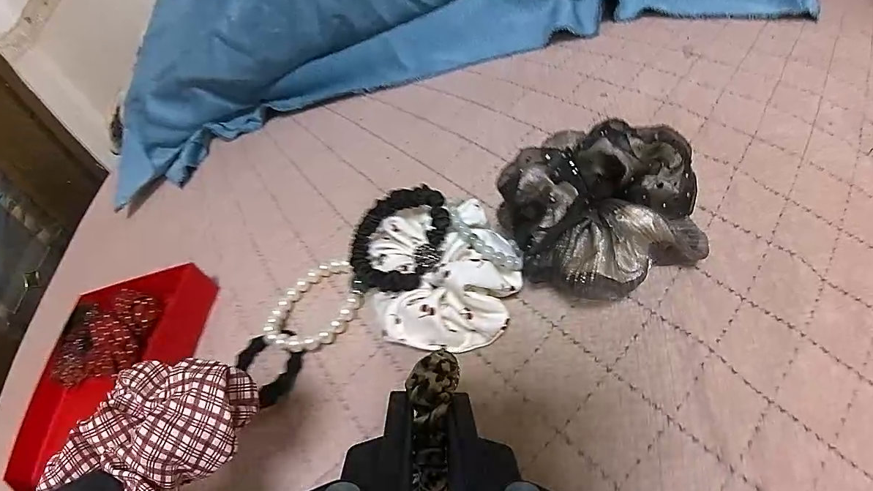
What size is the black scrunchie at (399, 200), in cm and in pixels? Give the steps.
Physical span ~ 5.6 cm
Edge pixels: (382, 291), (414, 188)
Apparent span = sqrt((414 - 382)**2 + (291 - 188)**2) = 108 px
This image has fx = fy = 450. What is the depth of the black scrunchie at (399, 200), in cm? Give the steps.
Distance = focal length * physical span / apparent span = 450 * 5.6 / 108 = 23.3 cm
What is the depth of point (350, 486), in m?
0.080
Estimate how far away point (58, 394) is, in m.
0.360
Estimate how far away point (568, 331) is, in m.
0.195
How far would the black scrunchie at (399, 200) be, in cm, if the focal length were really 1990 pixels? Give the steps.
Distance = focal length * physical span / apparent span = 1990 * 5.6 / 108 = 103.2 cm
